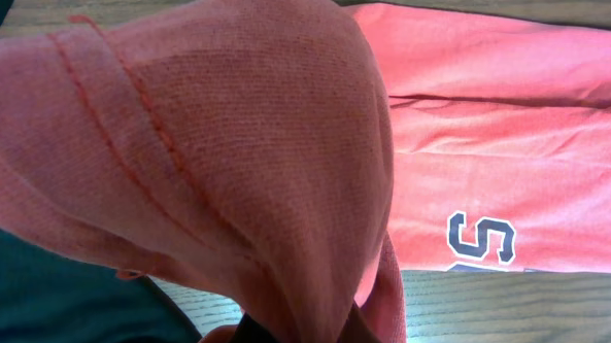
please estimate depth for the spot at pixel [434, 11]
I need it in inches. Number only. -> 8.9
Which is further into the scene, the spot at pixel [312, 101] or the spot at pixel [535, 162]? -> spot at pixel [535, 162]
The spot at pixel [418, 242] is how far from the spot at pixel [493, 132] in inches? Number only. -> 3.7
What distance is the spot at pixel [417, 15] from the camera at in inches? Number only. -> 8.8
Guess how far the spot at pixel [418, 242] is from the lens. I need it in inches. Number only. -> 9.5
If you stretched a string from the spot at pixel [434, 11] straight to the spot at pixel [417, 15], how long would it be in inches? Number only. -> 0.5
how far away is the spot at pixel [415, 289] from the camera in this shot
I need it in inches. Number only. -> 9.6
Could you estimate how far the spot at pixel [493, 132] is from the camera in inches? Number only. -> 9.4
